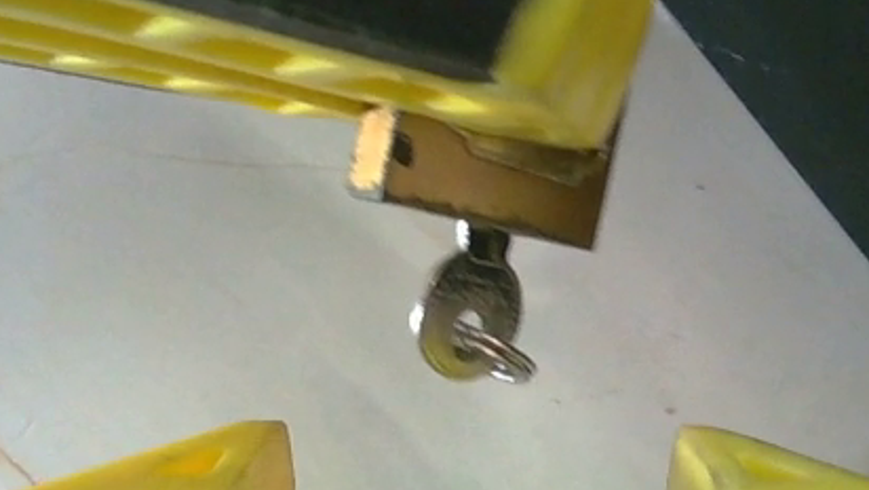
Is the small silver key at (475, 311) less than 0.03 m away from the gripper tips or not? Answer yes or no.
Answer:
Yes
